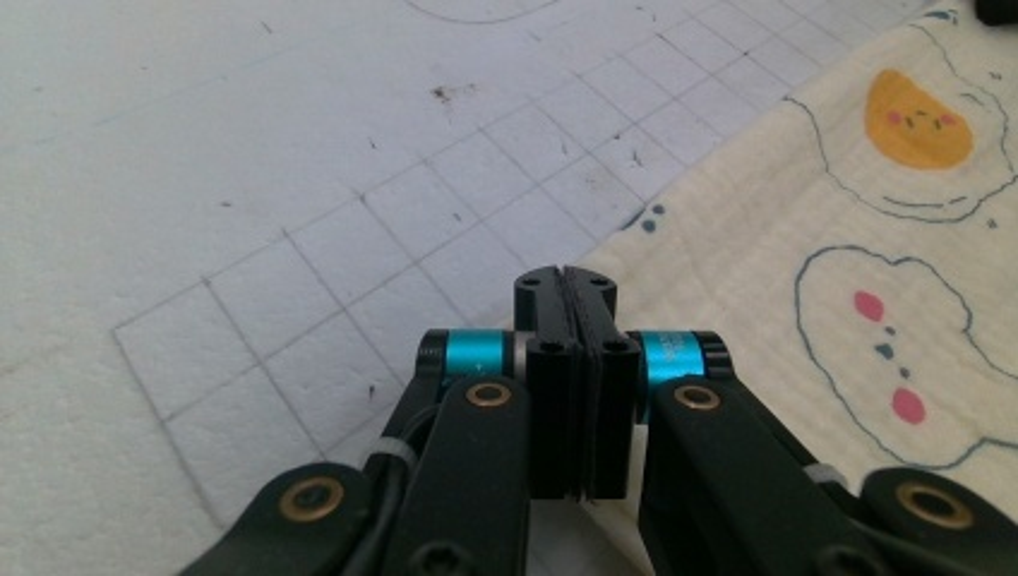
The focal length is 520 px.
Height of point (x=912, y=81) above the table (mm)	0
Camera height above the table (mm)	106
